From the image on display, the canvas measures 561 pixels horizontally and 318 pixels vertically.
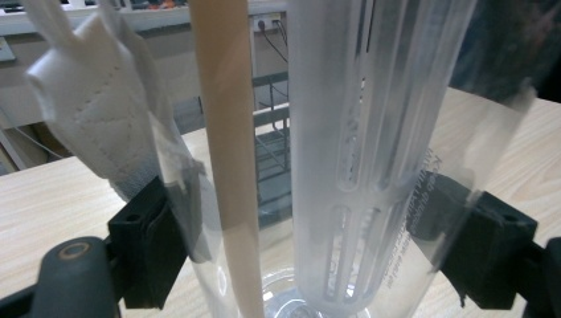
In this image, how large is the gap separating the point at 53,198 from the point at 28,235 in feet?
0.17

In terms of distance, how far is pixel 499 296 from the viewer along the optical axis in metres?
0.07

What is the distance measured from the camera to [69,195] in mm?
299

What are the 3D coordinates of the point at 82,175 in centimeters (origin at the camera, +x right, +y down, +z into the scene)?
(-22.9, 1.9, 32.9)

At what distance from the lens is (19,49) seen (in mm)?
1115

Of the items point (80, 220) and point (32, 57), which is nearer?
point (80, 220)

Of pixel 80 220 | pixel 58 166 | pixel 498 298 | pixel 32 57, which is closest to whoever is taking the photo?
pixel 498 298

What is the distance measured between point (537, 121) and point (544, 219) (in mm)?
214

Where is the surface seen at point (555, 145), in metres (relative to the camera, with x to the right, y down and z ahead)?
(0.320, -0.017, 0.333)

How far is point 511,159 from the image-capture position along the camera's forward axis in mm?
312

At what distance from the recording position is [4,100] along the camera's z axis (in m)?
1.17

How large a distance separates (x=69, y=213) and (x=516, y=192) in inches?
16.80

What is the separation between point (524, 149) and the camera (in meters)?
0.33

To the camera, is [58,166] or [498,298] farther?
[58,166]

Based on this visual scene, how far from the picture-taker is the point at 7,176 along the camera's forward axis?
13.19 inches

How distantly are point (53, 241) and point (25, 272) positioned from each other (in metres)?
0.03

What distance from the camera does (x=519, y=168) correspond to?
11.72 inches
